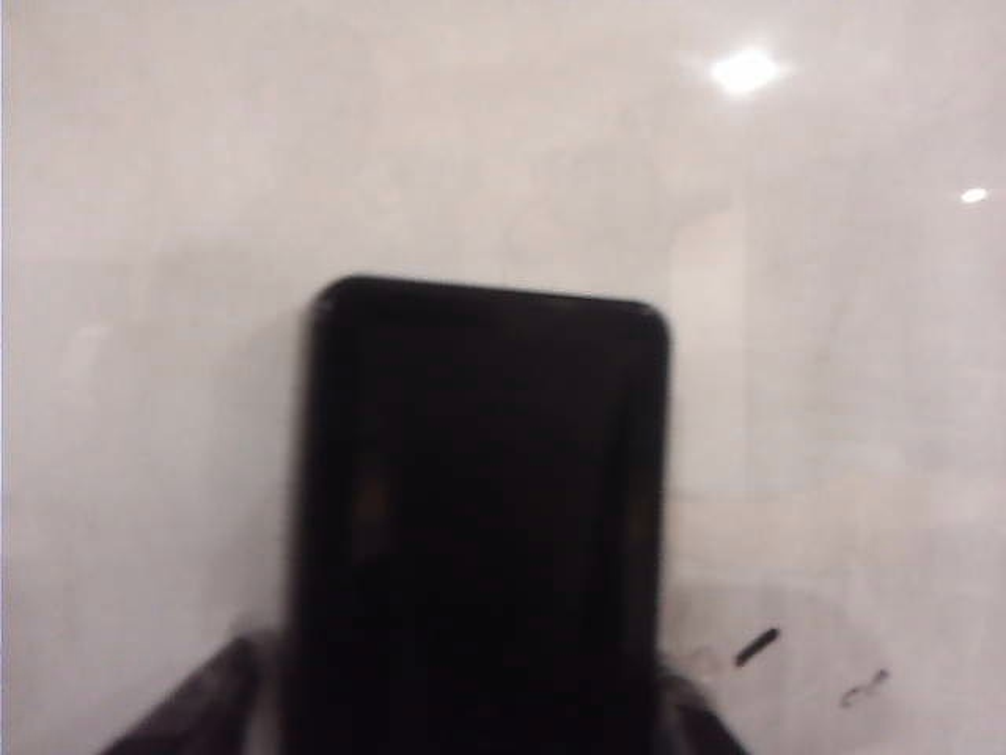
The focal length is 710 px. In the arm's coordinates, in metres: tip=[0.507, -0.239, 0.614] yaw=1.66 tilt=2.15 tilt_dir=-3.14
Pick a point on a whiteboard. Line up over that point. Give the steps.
Whiteboard: at (159, 236)
Where the gripper would land: (446, 665)
Gap right in the image ≈ -0.032 m
Gap up in the image ≈ -0.003 m
Image right, in the arm's axes = (cos(yaw), sin(yaw)) = (cos(1.66), sin(1.66)) = (-0.089, 0.996)
Image up, in the arm's axes = (-sin(yaw), cos(yaw)) = (-0.996, -0.089)
Move = gap right · image right + gap up · image up = -0.032 · (-0.089, 0.996) + (-0.003) · (-0.996, -0.089) = (0.006, -0.032) m
New position = tip + move = (0.507, -0.239) + (0.006, -0.032) = (0.513, -0.271) m
Distance to move = √(0.006² + (-0.032)²) = 0.033 m
Lined up to begin with (within 0.02 m)? 0.033 ≥ 0.02, so no
